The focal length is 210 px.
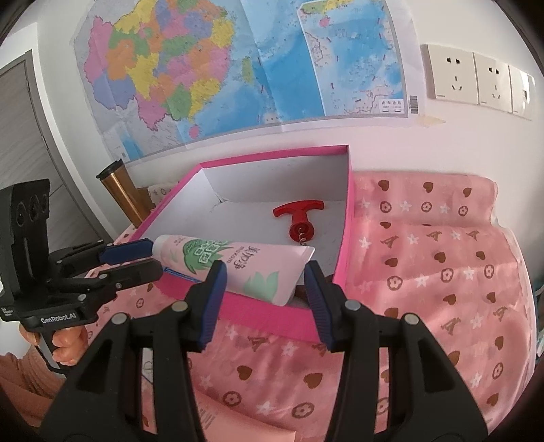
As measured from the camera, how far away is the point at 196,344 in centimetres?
6.3

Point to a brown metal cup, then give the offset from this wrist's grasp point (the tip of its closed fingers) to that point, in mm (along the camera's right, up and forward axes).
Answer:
(122, 194), offset (-368, 86, 326)

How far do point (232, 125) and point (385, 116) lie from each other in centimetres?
26.5

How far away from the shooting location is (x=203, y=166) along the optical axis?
0.403 metres

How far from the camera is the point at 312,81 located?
256mm

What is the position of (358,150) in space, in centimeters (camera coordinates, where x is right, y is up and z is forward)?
(15.1, 10.1, 29.9)

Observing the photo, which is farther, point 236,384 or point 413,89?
point 413,89

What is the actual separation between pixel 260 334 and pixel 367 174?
0.278 m

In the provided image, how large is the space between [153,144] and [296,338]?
0.543 meters

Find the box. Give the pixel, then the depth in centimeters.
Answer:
(272,155), 32.9 centimeters

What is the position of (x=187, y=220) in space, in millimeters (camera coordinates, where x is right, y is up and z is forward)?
(-145, -14, 381)

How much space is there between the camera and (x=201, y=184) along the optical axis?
1.344 feet

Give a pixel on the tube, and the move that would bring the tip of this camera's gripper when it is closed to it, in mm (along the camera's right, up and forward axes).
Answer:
[238, 269], offset (-17, 2, -5)

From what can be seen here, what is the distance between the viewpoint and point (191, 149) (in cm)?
44.3

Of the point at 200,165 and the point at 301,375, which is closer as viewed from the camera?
the point at 301,375

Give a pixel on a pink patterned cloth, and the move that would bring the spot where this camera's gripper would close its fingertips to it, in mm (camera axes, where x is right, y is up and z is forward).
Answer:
(425, 272), offset (199, -37, 65)

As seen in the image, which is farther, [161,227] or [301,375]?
[161,227]

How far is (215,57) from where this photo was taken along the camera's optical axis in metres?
0.280

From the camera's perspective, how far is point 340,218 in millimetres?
310

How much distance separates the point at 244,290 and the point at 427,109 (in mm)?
325

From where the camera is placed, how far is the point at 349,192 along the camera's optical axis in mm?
206
